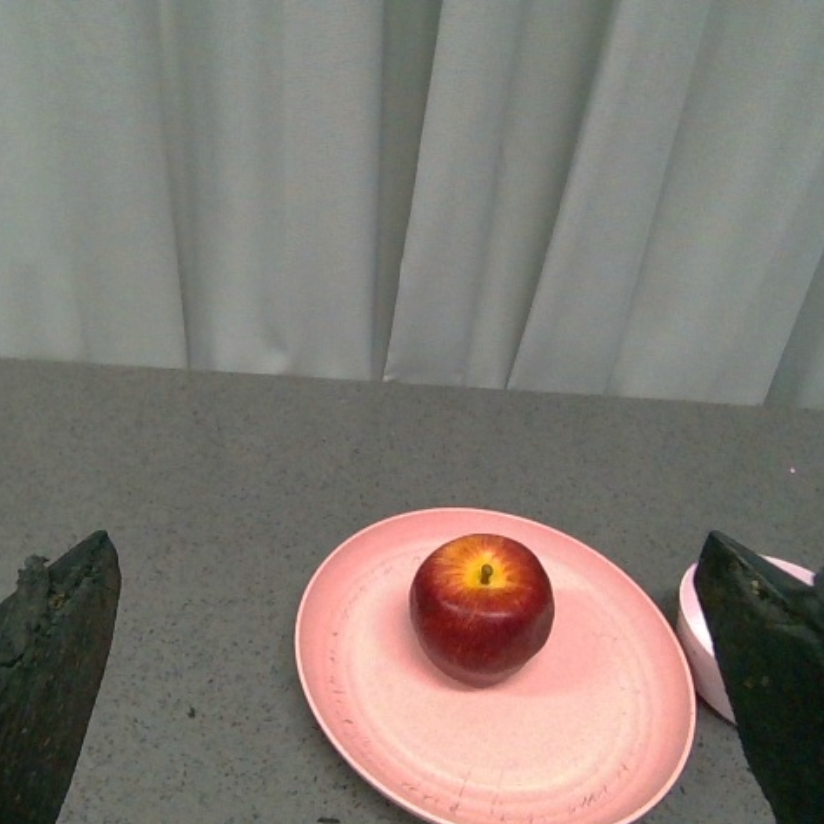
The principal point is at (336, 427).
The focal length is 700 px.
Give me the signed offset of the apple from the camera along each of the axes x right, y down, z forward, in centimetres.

(7.9, 8.9, 37.5)

